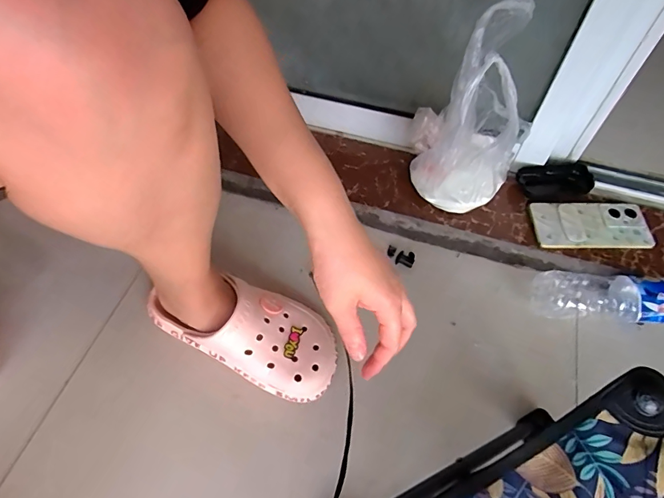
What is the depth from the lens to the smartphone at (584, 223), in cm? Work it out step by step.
Opposite edges: (533, 225), (648, 226)
True size across the view ≈ 16.6 cm
Size in the image = √((648 − 533)² + (226 − 225)²) = 115 px
Focal length ≈ 420 px
Distance from the camera = focal length × true size / size in the image = 420 × 16.6 / 115 = 60.6 cm
